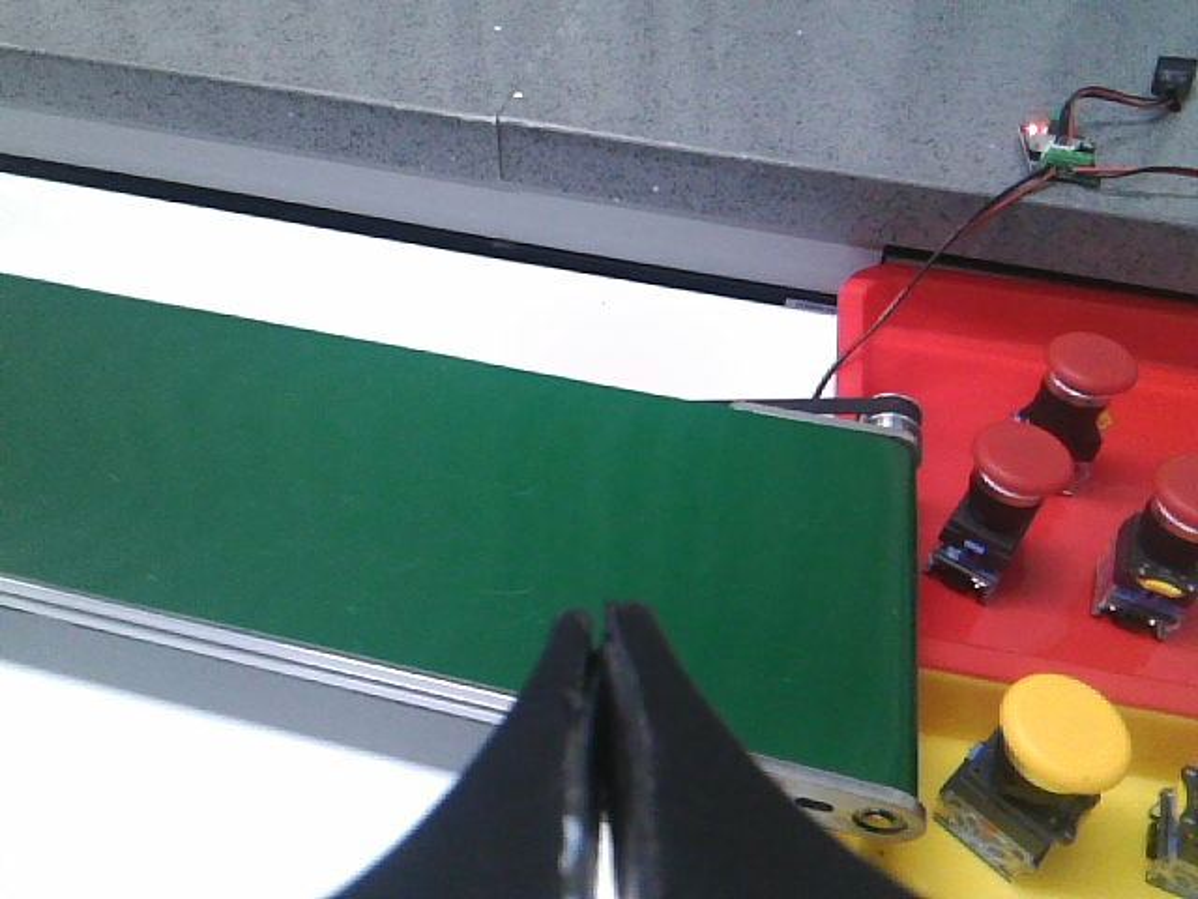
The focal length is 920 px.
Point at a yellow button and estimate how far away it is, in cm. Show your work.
Location: (1067, 738)
Opposite edges: (1004, 734), (1127, 734)
Size in the image = 1127 - 1004 = 123 px
True size ≈ 3.6 cm
Distance from the camera = focal length * true size / size in the image = 920 * 3.6 / 123 = 26.9 cm
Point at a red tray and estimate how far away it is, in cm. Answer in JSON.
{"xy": [963, 347], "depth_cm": 51.8}
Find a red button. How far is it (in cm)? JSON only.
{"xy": [1088, 364], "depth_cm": 39.9}
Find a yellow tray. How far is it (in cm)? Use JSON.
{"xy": [1099, 866], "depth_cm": 32.7}
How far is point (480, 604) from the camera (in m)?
0.319
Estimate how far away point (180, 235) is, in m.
0.588
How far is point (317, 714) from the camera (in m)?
0.359
